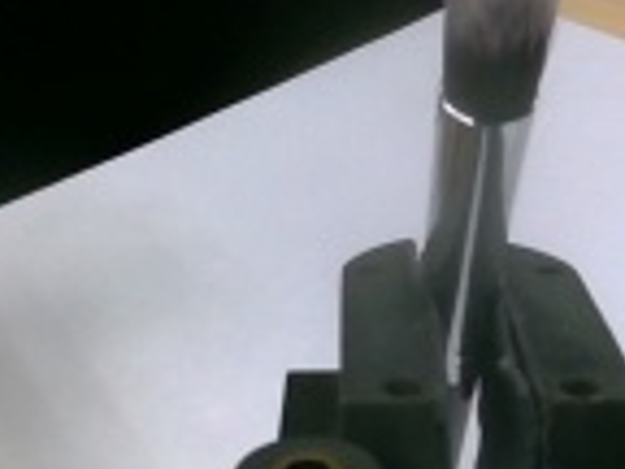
What's the depth to point (496, 115) (cm)? Digits only. Answer: 8.2
Report the point-to-point distance between point (557, 379) and point (236, 154). (in cm) Digits only. Answer: 49.0
Is the camera more than 30 cm away from point (115, 210)? Answer: yep
What's the spatial distance between point (470, 310) and point (410, 410) (cm)? Digits only. Answer: 2.0
How much farther into the scene does point (236, 154) lie than point (470, 310) (cm)? Digits only. Answer: 46.7
Which of these is closer to the viewer: point (410, 410) or point (45, 214)? Answer: point (410, 410)
depth from camera for point (557, 379)
(in cm) Digits only. Answer: 7.7
